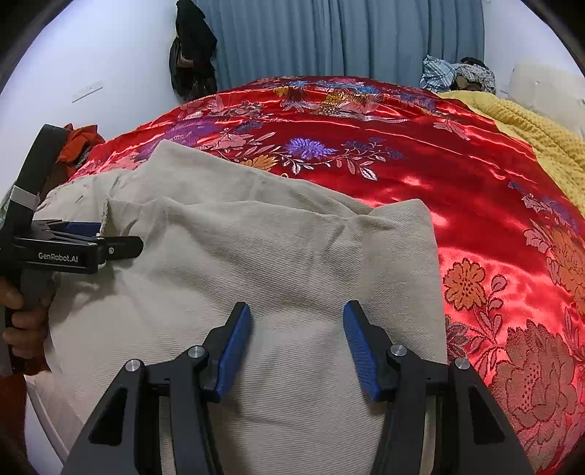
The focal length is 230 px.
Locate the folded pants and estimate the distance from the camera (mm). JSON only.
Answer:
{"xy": [256, 249], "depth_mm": 117}

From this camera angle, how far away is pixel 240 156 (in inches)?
9.06

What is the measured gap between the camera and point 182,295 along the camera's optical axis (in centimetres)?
11.2

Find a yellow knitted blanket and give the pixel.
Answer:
(541,135)

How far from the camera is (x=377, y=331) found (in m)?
0.08

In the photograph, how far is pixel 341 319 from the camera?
0.10m

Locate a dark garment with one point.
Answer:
(192, 55)

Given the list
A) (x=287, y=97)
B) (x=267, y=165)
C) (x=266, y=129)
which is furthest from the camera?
(x=287, y=97)

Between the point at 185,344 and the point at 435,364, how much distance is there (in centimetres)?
10.7

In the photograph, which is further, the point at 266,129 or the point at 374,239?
the point at 266,129

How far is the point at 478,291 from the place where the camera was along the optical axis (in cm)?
9.9

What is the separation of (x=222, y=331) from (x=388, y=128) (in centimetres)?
34.6

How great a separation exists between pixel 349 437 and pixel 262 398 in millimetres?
38

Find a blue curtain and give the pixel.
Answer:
(347, 37)

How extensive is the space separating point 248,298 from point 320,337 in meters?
0.04

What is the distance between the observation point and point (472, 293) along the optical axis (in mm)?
100

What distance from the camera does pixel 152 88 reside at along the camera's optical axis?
68.34 inches

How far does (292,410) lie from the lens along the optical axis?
0.07 metres

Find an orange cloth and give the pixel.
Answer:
(79, 143)

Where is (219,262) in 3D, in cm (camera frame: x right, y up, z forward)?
(-3.9, -0.7, 11.7)

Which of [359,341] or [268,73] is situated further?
[268,73]

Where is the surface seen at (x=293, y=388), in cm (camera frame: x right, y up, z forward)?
(0.0, -5.6, 8.0)
